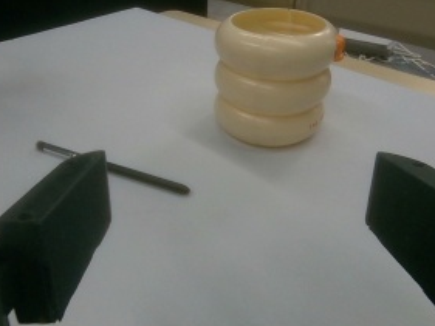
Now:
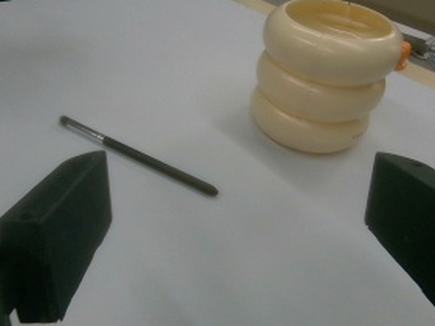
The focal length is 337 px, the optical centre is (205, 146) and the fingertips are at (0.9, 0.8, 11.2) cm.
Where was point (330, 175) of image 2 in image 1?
[294, 165]
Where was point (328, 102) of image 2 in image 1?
[281, 97]
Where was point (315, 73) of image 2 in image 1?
[263, 71]
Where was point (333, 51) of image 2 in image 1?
[275, 49]
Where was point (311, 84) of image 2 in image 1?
[263, 81]
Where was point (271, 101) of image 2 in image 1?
[232, 104]
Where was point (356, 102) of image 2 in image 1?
[306, 93]
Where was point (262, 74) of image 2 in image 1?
[220, 83]
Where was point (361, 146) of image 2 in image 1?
[319, 134]
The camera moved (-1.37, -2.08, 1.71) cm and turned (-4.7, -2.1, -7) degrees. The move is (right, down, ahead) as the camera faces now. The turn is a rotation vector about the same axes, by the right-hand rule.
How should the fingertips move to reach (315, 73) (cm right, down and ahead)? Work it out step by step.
Match in image 1: (263, 71)
Lens distortion: small
Without the rotation = (263, 71) rotated by (4.7, 2.1, 7) degrees = (288, 49)
Disparity in x = 288 - 315 = -27 px
Pixels from centre = 288 - 205 = 83 px
Depth = (focal length * move right - pixels from centre * move ahead) / disparity = (337 * (-1.37) - 83 * 1.71) / (-27) = (-461.69 - 141.93) / (-27) = -603.62 / (-27) = 22.4 cm
Right of the camera = (x - centre x) * depth / focal length = (315 - 205) * 22.4 / 337 = 7.3 cm
Down from the camera = (y - centre y) * depth / focal length = (73 - 146) * 22.4 / 337 = -4.9 cm
Offset = (right, down, depth) - fingertips = (7.3, -4.9, 22.4) - (0.9, 0.8, 11.2) = (6.4, -5.7, 11.2) cm
Would the fingertips close on that exact spot? no
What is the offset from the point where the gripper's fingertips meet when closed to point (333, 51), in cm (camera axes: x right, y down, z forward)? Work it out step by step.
Match in image 1: (275, 49)
Lens distortion: small
Without the rotation = (275, 49) rotated by (4.7, 2.1, 7) degrees = (304, 28)
Disparity in x = 304 - 333 = -29 px
Pixels from centre = 304 - 205 = 99 px
Depth = (focal length * move right - pixels from centre * move ahead) / disparity = (337 * (-1.37) - 99 * 1.71) / (-29) = (-461.69 - 169.29) / (-29) = -630.98 / (-29) = 21.8 cm
Right of the camera = (x - centre x) * depth / focal length = (333 - 205) * 21.8 / 337 = 8.3 cm
Down from the camera = (y - centre y) * depth / focal length = (51 - 146) * 21.8 / 337 = -6.1 cm
Offset = (right, down, depth) - fingertips = (8.3, -6.1, 21.8) - (0.9, 0.8, 11.2) = (7.4, -6.9, 10.6) cm
Would the fingertips close on that exact spot? no
